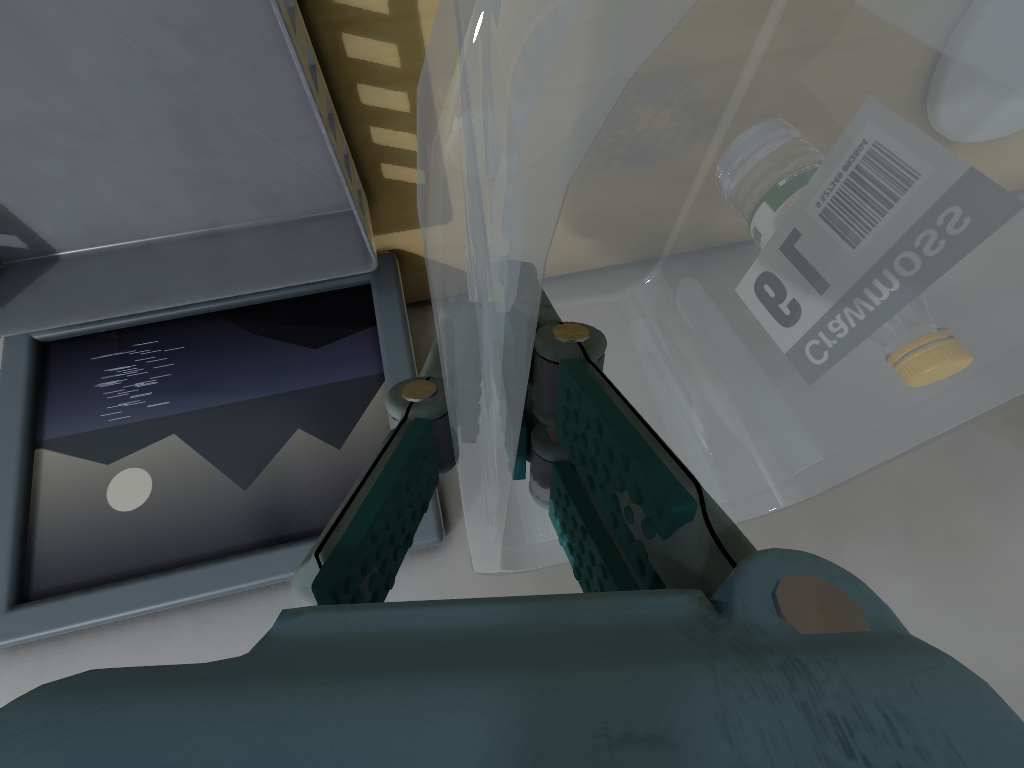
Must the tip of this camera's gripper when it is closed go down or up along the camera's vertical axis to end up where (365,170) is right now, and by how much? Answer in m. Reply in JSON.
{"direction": "up", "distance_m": 0.135}

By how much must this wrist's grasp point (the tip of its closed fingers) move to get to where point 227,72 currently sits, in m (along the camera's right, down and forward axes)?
(-0.145, -0.156, 0.102)

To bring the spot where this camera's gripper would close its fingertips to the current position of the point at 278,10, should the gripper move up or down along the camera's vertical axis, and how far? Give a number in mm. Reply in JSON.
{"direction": "up", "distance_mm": 136}

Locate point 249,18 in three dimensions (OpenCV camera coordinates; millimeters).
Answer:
(-130, -181, 216)

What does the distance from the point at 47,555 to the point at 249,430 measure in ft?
0.467

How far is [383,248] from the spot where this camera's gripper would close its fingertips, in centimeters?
26.3

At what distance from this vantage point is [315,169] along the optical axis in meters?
0.285

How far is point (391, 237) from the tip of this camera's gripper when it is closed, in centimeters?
25.6

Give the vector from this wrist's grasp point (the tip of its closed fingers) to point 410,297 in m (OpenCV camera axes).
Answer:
(-0.088, -0.070, 0.275)

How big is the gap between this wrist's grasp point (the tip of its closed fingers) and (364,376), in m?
0.222

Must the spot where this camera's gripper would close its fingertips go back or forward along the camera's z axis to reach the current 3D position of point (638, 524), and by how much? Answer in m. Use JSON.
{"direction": "back", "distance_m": 0.070}

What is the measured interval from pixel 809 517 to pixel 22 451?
1.781 ft

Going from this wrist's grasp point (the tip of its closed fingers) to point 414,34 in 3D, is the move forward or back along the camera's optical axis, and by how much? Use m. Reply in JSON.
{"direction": "forward", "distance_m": 0.110}

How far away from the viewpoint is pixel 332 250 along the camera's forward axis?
0.295m

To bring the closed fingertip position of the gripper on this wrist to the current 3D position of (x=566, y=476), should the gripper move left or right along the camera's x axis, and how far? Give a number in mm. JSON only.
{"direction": "right", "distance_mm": 18}

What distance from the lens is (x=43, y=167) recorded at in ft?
0.820

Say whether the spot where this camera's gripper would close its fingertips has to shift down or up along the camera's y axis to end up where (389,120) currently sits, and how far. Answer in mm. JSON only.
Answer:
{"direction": "up", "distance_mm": 155}

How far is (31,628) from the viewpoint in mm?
266

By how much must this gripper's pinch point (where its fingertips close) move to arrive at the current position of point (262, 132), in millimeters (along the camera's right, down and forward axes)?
(-142, -140, 130)

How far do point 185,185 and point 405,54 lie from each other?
0.526 ft
